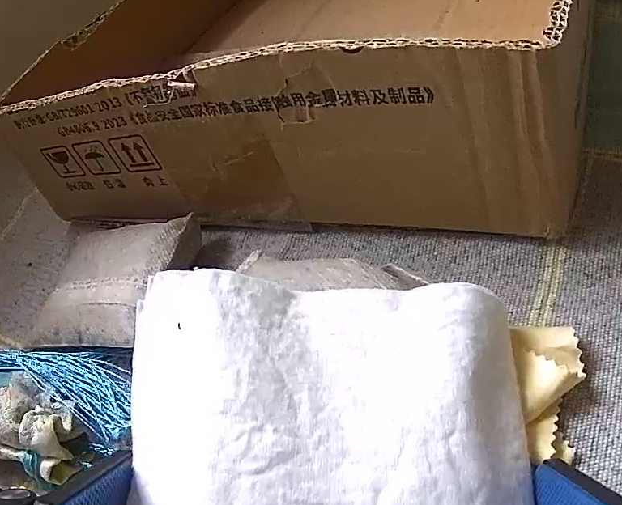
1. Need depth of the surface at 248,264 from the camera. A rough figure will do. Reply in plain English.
Close to 0.24 m.
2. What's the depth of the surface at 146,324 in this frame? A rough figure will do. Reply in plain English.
Roughly 0.15 m.
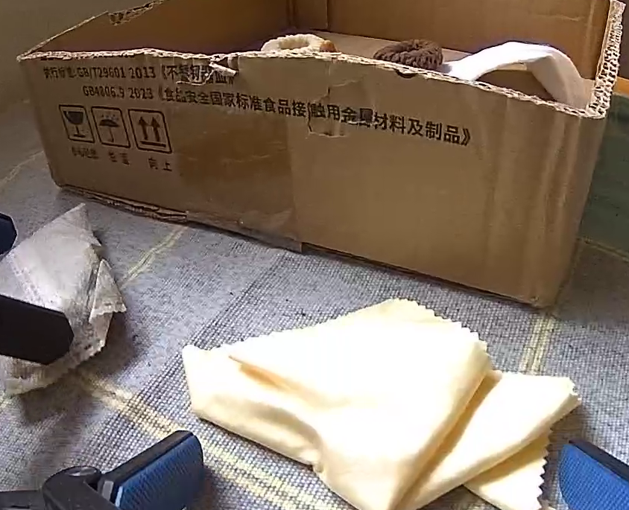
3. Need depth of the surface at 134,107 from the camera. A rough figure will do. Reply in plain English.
Close to 0.21 m.
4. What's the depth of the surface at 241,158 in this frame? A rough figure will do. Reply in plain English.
Roughly 0.20 m.
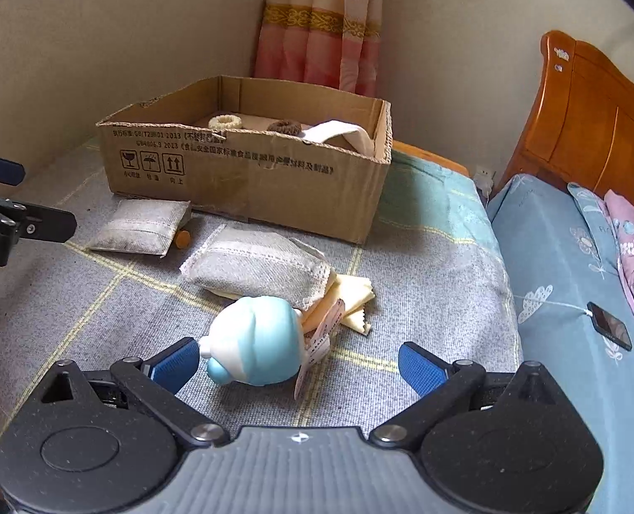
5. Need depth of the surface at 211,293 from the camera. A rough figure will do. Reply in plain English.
Close to 0.20 m.
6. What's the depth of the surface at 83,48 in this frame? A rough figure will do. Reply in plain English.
Roughly 0.28 m.
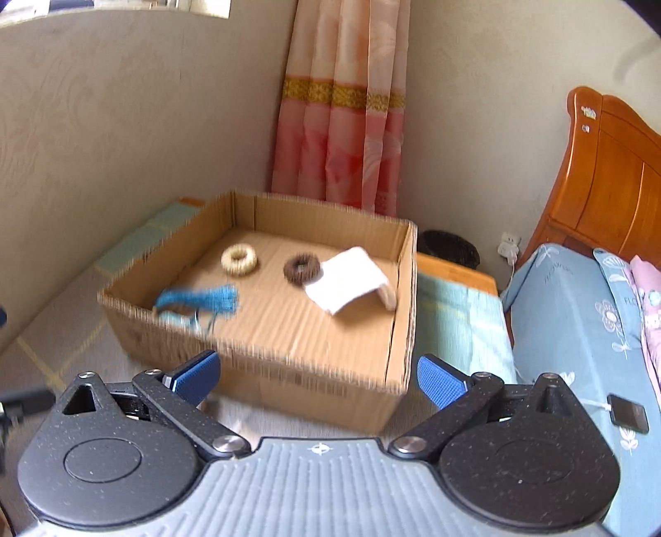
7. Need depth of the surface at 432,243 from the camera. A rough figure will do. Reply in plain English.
Close to 1.17 m.
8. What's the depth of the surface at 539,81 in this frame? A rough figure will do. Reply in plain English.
Roughly 0.72 m.
